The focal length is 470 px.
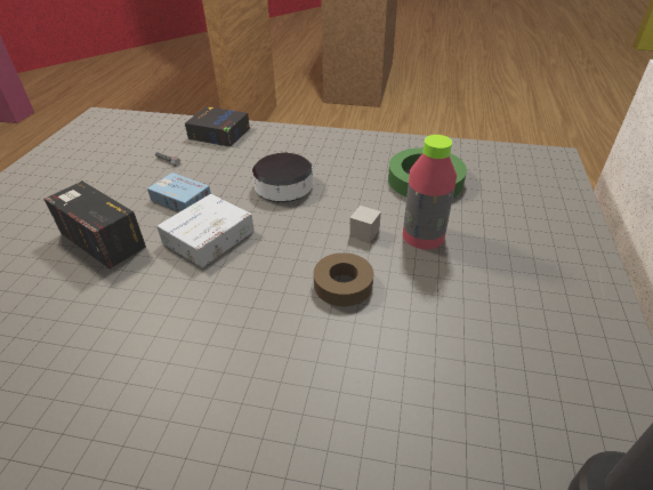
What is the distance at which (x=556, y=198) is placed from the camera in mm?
655

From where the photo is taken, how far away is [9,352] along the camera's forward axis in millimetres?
464

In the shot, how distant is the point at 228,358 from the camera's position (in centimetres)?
45.5

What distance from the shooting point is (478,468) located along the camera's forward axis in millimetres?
368

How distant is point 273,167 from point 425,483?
447 millimetres

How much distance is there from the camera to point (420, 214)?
0.54 meters

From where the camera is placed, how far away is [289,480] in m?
0.36

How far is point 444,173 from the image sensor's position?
51.3 cm

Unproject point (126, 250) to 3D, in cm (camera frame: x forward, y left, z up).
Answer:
(56.2, 23.9, -0.7)

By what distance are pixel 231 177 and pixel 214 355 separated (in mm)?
328

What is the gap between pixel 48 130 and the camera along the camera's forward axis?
2208 millimetres

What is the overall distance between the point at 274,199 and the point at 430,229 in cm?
22.2

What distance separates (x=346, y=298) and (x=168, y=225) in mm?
240

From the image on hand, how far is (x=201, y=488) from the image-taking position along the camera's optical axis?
1.185 feet

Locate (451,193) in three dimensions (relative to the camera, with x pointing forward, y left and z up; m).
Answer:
(0.532, -0.143, 0.059)

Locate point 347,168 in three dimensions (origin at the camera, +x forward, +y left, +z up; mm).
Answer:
(723, -33, 118)
